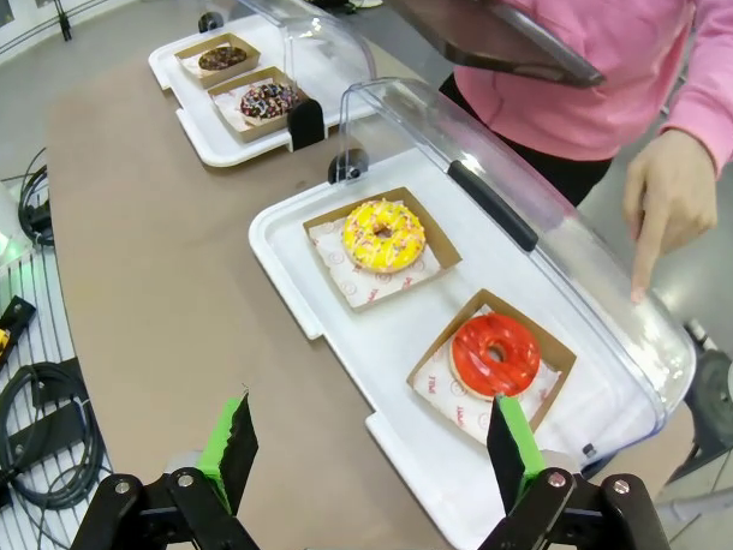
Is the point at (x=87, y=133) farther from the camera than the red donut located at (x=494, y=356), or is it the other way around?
the point at (x=87, y=133)
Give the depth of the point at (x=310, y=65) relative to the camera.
56.2 centimeters
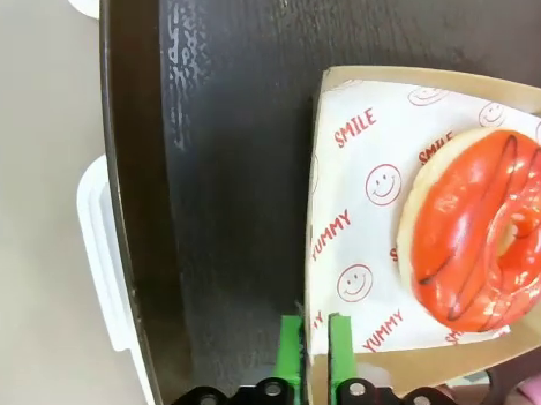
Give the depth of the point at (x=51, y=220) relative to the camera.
34.2 centimeters
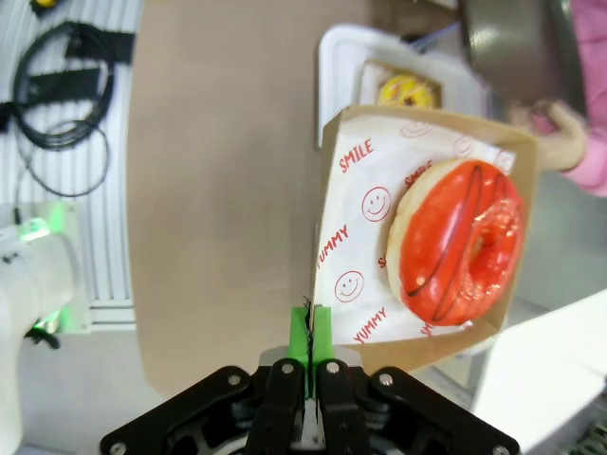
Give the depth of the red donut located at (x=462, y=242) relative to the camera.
15.3 centimeters
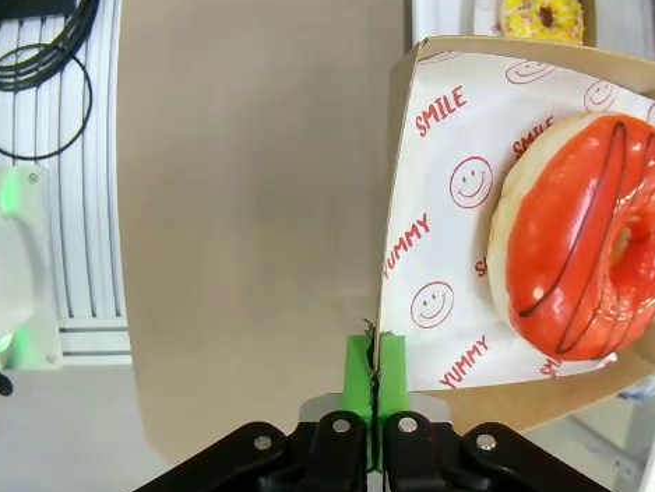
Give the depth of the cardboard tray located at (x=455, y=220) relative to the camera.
16.5 centimeters
